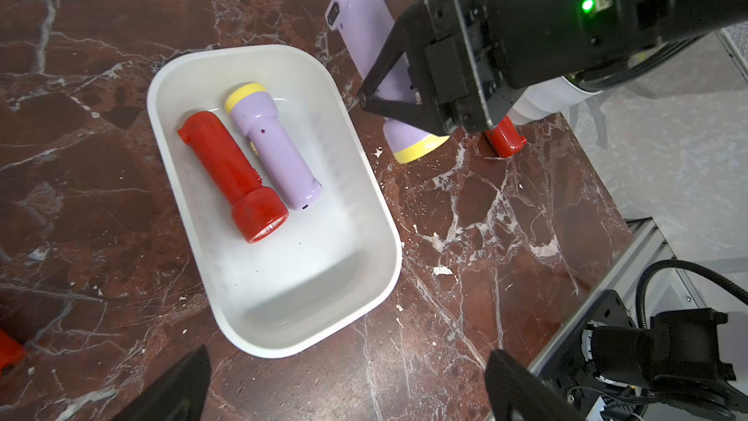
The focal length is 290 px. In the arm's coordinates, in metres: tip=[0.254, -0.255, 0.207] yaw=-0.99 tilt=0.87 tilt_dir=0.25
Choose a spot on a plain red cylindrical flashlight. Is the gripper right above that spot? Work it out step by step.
Plain red cylindrical flashlight: pixel (259, 210)
Going straight down, the gripper lands at: (276, 331)
Error right in the picture: about -0.024 m
Error up in the picture: about 0.093 m
Picture right, in the arm's axes = (cos(yaw), sin(yaw)) = (cos(-0.99), sin(-0.99)) = (0.549, -0.836)
Picture up, in the arm's axes = (-sin(yaw), cos(yaw)) = (0.836, 0.549)
Move = error right * picture right + error up * picture up = -0.024 * (0.549, -0.836) + 0.093 * (0.836, 0.549) = (0.065, 0.071) m
Goal = tip + move = (0.254, -0.255) + (0.065, 0.071) = (0.319, -0.184) m
Length of the move = sqrt(0.065^2 + 0.071^2) = 0.096 m
Lined up (within 0.02 m)? 0.096 >= 0.02, so no
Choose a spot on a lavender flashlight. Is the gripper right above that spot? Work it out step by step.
Lavender flashlight: pixel (253, 112)
Going straight down, the gripper lands at: (276, 331)
Error right in the picture: about -0.037 m
Error up in the picture: about 0.182 m
Picture right, in the arm's axes = (cos(yaw), sin(yaw)) = (cos(-0.99), sin(-0.99)) = (0.549, -0.836)
Picture up, in the arm's axes = (-sin(yaw), cos(yaw)) = (0.836, 0.549)
Move = error right * picture right + error up * picture up = -0.037 * (0.549, -0.836) + 0.182 * (0.836, 0.549) = (0.132, 0.131) m
Goal = tip + move = (0.254, -0.255) + (0.132, 0.131) = (0.386, -0.124) m
Length of the move = sqrt(0.132^2 + 0.131^2) = 0.186 m
Lined up (within 0.02 m)? 0.186 >= 0.02, so no
